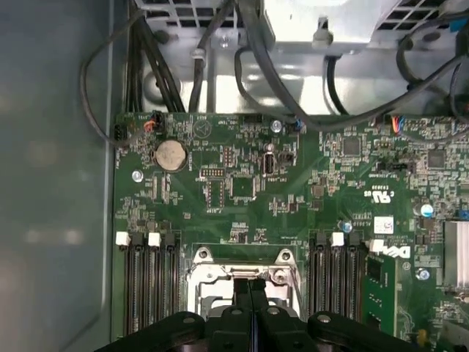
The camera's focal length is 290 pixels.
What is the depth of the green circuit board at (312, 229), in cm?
19.7
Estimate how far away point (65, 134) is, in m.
0.147
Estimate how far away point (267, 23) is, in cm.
11.9
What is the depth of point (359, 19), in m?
0.117
